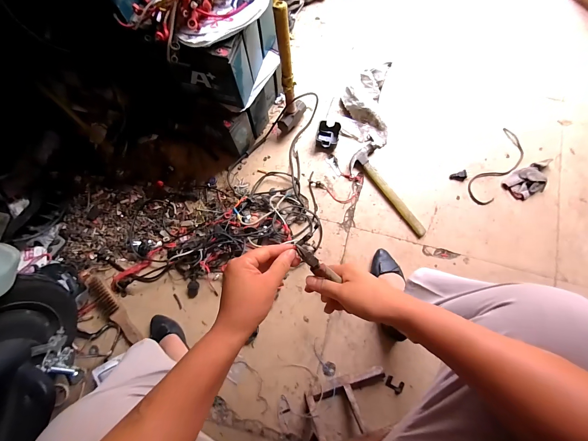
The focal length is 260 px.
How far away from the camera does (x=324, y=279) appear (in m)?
0.357

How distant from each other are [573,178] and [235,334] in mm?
1129

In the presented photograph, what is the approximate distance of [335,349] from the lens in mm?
736

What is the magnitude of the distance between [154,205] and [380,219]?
70.0 centimetres

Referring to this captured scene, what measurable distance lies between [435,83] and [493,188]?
1.375 feet

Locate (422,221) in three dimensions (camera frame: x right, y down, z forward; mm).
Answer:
(394, 1, 815)

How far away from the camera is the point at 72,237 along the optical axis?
791mm

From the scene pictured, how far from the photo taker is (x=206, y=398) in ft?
0.895

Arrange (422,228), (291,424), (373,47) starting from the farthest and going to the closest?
(373,47)
(422,228)
(291,424)

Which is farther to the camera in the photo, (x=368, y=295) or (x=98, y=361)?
(x=98, y=361)

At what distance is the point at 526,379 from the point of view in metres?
0.242

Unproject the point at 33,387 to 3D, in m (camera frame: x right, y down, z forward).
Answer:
(-0.472, 0.301, 0.474)

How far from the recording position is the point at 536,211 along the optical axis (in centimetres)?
81.6

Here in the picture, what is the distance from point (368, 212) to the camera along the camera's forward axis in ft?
2.679

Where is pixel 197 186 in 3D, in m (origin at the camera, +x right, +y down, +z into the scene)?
(-0.310, -0.109, 0.840)

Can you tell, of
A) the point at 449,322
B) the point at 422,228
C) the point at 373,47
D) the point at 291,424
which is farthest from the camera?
the point at 373,47

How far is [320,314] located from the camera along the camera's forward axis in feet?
2.473

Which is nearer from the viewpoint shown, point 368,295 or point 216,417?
point 368,295

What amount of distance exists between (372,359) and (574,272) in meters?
0.645

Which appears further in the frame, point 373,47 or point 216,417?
point 373,47

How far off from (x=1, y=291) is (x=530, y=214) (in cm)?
131.0

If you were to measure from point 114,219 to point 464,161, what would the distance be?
112.7 centimetres

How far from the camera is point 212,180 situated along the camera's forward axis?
0.845 metres
